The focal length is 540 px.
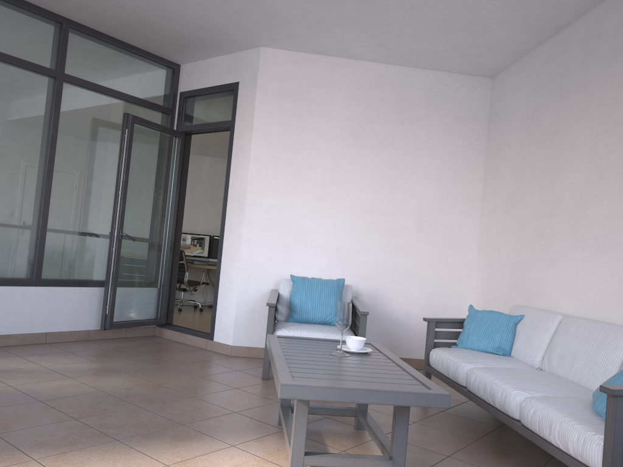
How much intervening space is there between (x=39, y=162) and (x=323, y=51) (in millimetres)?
2730

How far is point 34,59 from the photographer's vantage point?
4.64 metres

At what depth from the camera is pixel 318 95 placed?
16.8 feet

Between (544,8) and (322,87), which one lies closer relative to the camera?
(544,8)

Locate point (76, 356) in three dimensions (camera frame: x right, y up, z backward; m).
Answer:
(-1.91, -1.00, -4.39)

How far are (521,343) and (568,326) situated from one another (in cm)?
44

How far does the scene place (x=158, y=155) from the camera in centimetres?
541

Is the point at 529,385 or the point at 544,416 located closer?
the point at 544,416

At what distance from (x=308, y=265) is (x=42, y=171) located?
8.20 feet

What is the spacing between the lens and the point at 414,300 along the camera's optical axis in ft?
17.0

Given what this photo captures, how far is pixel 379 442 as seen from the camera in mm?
2652

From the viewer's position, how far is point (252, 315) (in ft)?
16.4

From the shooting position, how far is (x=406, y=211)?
5.19 m

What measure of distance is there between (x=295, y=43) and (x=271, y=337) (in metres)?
2.87

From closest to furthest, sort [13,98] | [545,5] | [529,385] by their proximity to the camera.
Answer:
1. [529,385]
2. [545,5]
3. [13,98]

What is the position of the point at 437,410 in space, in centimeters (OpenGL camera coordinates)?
(88, -123, -374)

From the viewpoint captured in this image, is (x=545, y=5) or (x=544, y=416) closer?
(x=544, y=416)

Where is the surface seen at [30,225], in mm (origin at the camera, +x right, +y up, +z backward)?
(-2437, 71, -4672)

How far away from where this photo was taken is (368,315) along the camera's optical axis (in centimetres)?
512

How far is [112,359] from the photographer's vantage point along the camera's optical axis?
441 cm

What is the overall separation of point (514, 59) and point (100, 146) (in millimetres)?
3908

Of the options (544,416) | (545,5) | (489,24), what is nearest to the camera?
(544,416)

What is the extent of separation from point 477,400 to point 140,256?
11.4 feet
